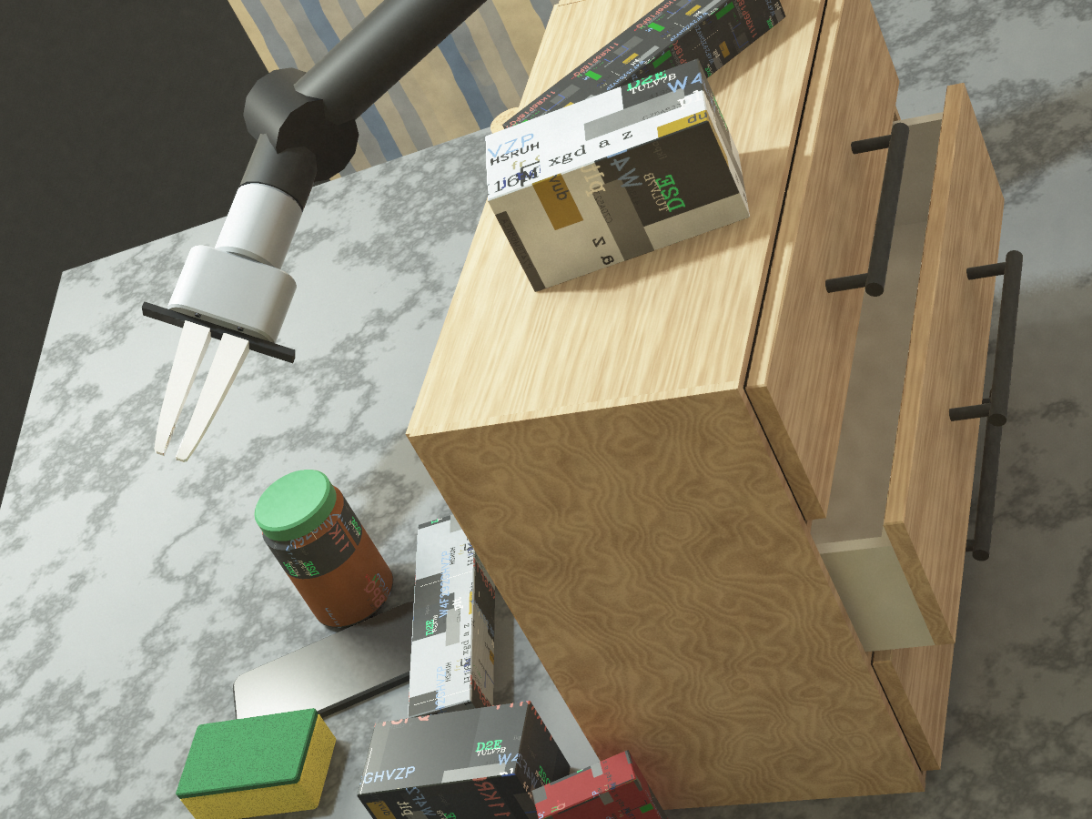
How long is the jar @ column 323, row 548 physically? Around 0.4ft long.
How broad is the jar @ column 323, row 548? Roughly 0.2ft.
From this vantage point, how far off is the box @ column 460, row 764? Depth: 5.1ft.
